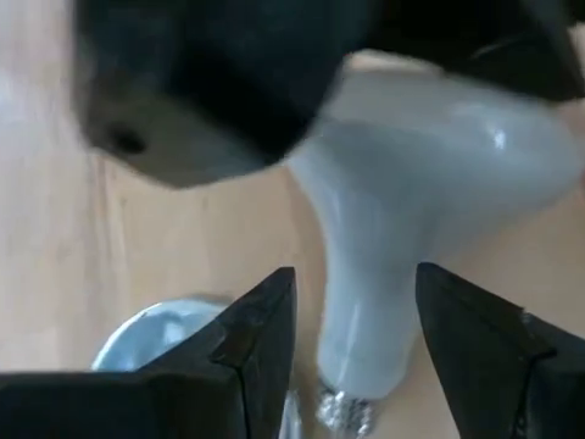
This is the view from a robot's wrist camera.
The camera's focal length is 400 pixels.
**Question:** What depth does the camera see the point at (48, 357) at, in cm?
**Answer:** 21.1 cm or so.

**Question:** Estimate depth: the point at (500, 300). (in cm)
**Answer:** Around 7.6 cm.

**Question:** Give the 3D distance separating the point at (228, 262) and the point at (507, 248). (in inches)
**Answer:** Close to 4.8 in.

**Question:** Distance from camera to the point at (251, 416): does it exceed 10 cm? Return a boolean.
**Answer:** false

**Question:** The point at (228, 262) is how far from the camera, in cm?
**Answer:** It's about 18.9 cm away.

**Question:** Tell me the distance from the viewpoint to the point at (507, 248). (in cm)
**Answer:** It's about 15.2 cm away.

